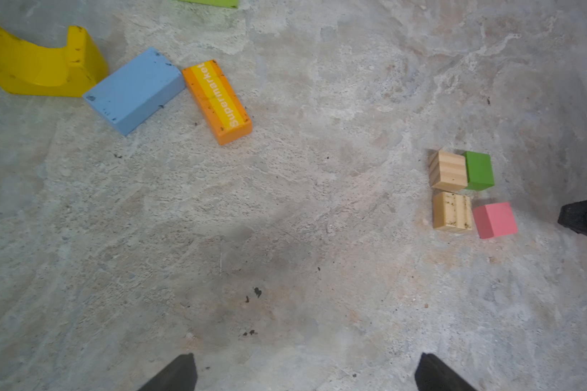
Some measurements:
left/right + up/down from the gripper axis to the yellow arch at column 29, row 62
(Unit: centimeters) left 18.1 cm, up 10.9 cm
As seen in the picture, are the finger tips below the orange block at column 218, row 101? yes
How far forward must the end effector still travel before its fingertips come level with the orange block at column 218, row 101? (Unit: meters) 0.146 m
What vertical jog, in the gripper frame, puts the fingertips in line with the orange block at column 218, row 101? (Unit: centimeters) up 8.6 cm
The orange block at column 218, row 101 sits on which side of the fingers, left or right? left
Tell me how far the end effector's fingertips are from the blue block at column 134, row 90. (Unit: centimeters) 20.3 cm
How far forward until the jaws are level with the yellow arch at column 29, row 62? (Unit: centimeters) 13.1 cm
